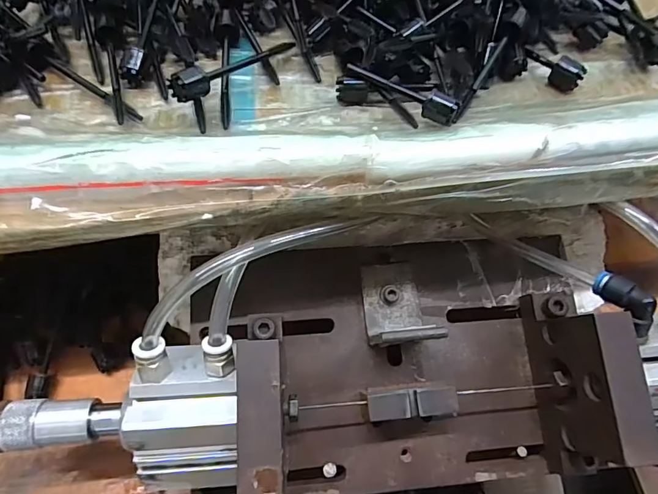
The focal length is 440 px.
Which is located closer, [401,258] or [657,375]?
[657,375]

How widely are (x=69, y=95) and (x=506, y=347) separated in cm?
29.9

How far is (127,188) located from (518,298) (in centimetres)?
24.0

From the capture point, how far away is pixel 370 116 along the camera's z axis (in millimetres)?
241

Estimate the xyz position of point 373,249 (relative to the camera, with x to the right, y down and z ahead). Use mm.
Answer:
(29, 1, 290)

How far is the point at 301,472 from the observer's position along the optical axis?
25.6 cm

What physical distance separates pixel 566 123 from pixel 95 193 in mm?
233

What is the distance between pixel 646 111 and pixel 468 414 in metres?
0.20

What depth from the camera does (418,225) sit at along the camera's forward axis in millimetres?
311

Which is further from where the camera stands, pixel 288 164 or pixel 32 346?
pixel 32 346

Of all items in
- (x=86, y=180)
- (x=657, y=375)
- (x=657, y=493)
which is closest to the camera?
(x=86, y=180)

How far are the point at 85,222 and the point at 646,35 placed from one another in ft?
1.11

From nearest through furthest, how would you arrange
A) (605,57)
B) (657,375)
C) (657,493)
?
(657,375) → (605,57) → (657,493)

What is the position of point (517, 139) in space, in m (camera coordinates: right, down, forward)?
(0.094, -0.054, 0.218)

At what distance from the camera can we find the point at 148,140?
0.21m

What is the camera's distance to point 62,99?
0.785 ft

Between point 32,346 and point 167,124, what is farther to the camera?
point 32,346

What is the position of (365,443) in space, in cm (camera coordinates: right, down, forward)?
(2.2, 11.7, 26.1)

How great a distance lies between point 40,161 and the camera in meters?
0.20

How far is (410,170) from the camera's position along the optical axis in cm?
21.0

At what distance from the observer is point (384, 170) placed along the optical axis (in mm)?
209

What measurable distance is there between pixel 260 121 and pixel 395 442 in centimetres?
20.1

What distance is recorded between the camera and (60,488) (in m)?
0.26
